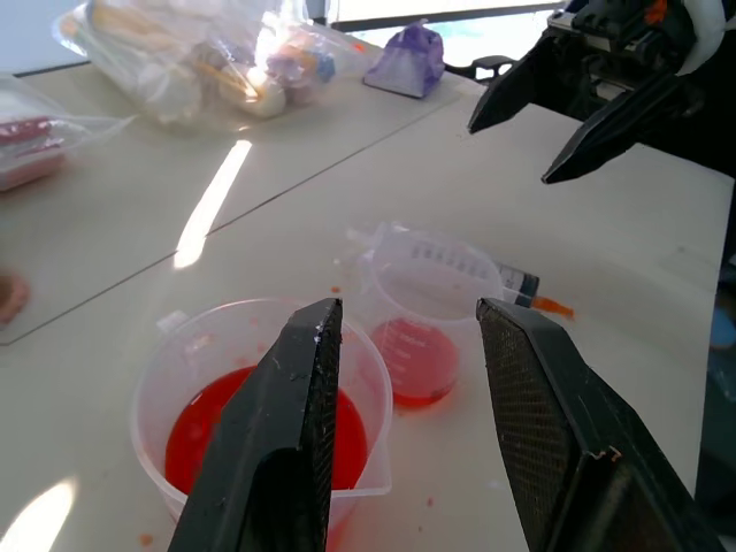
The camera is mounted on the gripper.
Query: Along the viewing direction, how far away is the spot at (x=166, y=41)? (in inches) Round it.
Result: In this image, the depth of the spot at (x=166, y=41) is roughly 20 inches.
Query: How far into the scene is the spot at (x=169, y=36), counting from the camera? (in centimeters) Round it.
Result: The spot at (x=169, y=36) appears at a camera distance of 51 centimeters.
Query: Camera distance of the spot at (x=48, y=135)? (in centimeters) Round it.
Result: The spot at (x=48, y=135) has a depth from the camera of 38 centimeters.
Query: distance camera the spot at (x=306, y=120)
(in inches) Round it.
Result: Measured from the camera, the spot at (x=306, y=120) is 22 inches away.
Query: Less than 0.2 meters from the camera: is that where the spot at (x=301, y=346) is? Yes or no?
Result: yes
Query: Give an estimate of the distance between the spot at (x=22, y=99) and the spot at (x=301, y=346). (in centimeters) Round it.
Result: The 3D distance between the spot at (x=22, y=99) and the spot at (x=301, y=346) comes to 46 centimeters.
